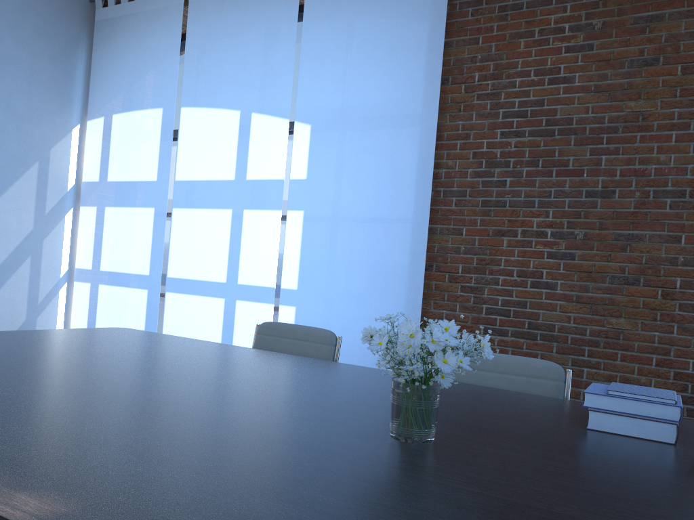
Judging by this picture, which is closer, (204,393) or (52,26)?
(204,393)

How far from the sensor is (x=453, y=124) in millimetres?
4196

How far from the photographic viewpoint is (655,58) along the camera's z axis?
11.8 ft

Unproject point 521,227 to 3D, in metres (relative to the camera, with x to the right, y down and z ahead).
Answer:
(1.15, -0.37, 3.94)

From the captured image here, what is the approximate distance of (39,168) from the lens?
226 inches

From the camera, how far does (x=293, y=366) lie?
242cm

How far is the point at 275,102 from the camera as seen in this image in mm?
4874

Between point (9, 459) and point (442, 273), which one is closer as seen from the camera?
point (9, 459)

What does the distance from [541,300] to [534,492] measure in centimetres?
290

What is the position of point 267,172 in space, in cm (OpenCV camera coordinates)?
(-65, -91, 489)

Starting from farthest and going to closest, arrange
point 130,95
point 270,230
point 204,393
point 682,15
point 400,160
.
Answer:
1. point 130,95
2. point 270,230
3. point 400,160
4. point 682,15
5. point 204,393

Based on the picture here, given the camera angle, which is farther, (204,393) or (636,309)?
(636,309)

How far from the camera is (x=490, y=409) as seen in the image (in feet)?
6.18

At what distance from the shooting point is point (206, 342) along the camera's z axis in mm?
2953

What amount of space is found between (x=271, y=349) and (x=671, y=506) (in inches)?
89.5

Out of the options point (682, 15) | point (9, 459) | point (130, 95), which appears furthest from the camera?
point (130, 95)

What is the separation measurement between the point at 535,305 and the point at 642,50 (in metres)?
1.67

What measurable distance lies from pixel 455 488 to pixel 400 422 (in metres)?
0.31

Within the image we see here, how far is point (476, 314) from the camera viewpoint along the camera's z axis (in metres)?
4.07

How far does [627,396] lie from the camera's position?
1.70m

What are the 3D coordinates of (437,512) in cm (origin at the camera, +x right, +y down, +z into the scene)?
(15, 37, 98)

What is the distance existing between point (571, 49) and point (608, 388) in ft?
9.30

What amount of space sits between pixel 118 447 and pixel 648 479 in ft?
3.60
